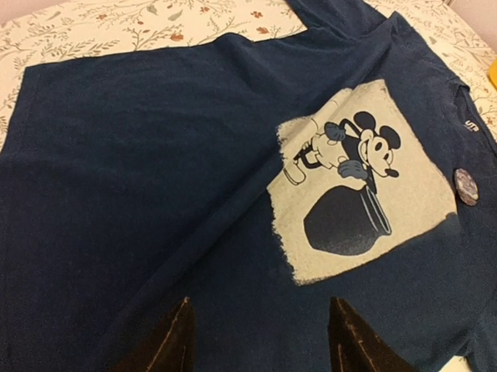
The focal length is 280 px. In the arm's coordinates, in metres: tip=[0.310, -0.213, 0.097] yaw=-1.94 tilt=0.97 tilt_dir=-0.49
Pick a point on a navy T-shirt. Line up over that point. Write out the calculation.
Navy T-shirt: pixel (165, 139)
Where the gripper would land: (238, 312)
Offset right in the image: about -0.067 m
Offset up in the image: about 0.131 m
Image right, in the arm's axes = (cos(yaw), sin(yaw)) = (cos(-1.94), sin(-1.94)) = (-0.361, -0.933)
Image up, in the arm's axes = (-sin(yaw), cos(yaw)) = (0.933, -0.361)
Move = offset right * image right + offset up * image up = -0.067 * (-0.361, -0.933) + 0.131 * (0.933, -0.361) = (0.146, 0.015) m
Goal = tip + move = (0.310, -0.213) + (0.146, 0.015) = (0.456, -0.198) m
Distance to move = sqrt(0.146^2 + 0.015^2) = 0.147 m
Lined up already (within 0.02 m)? 0.147 >= 0.02, so no
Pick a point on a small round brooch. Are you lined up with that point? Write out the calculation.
Small round brooch: pixel (465, 186)
Where the gripper would land: (238, 312)
Offset right in the image: about 0.237 m
Offset up in the image: about 0.107 m
Image right, in the arm's axes = (cos(yaw), sin(yaw)) = (cos(-1.94), sin(-1.94)) = (-0.361, -0.933)
Image up, in the arm's axes = (-sin(yaw), cos(yaw)) = (0.933, -0.361)
Move = offset right * image right + offset up * image up = 0.237 * (-0.361, -0.933) + 0.107 * (0.933, -0.361) = (0.014, -0.260) m
Goal = tip + move = (0.310, -0.213) + (0.014, -0.260) = (0.324, -0.473) m
Distance to move = sqrt(0.014^2 + (-0.260)^2) = 0.260 m
Lined up (within 0.02 m)? 0.260 >= 0.02, so no
